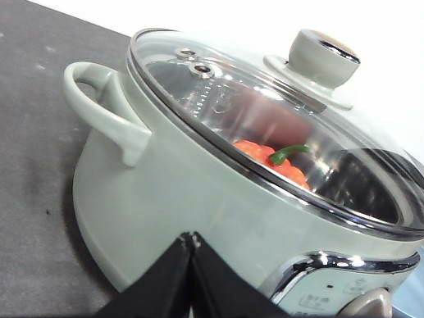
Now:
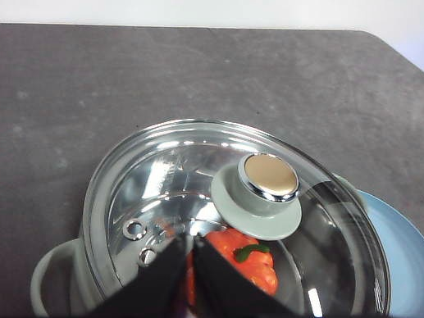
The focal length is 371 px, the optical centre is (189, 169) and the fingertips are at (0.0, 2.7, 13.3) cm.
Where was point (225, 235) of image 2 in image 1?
[257, 145]
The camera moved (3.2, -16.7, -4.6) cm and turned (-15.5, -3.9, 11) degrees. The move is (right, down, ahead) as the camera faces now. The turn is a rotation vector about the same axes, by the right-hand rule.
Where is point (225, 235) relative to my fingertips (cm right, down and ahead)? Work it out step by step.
Same point in image 1: (257, 145)
Lens distortion: small
With the camera's turn undone = (257, 145) rotated by (15.5, 3.9, -11) degrees = (272, 23)
Disparity in y = 23 - 235 = -212 px
Pixels from centre = 23 - 169 = -146 px
Depth = (focal length * move down - pixels from centre * move ahead) / disparity = (371 * (-16.7) - (-146) * (-4.6)) / (-212) = (-6195.7 - 671.6) / (-212) = -6867.3 / (-212) = 32.4 cm
Right of the camera = (x - centre x) * depth / focal length = (225 - 189) * 32.4 / 371 = 3.1 cm
Down from the camera = (y - centre y) * depth / focal length = (235 - 169) * 32.4 / 371 = 5.8 cm
Offset = (right, down, depth) - fingertips = (3.1, 5.8, 32.4) - (0.0, 2.7, 13.3) = (3.1, 3.1, 19.1) cm
Between the fingers? no
